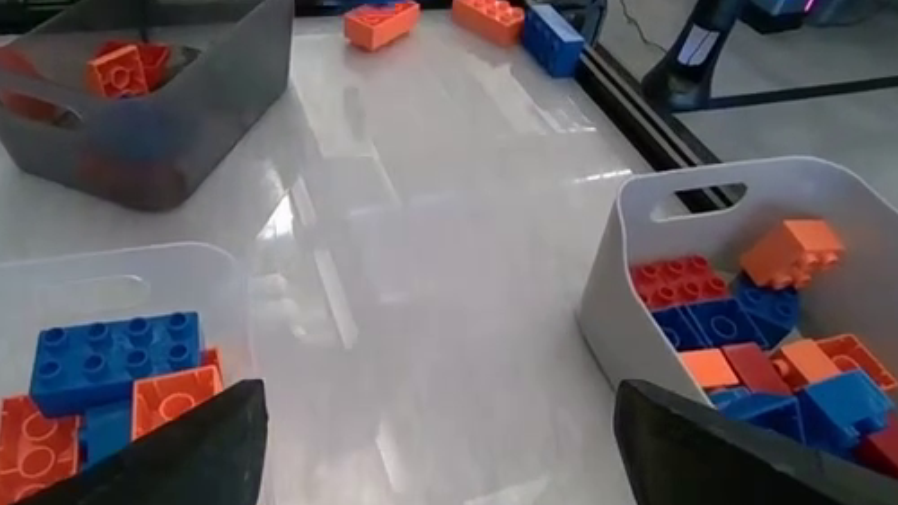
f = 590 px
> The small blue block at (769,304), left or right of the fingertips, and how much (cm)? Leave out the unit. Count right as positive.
20
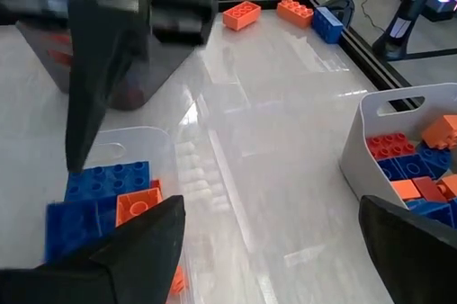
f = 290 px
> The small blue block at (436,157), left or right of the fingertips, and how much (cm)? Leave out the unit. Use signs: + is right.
20
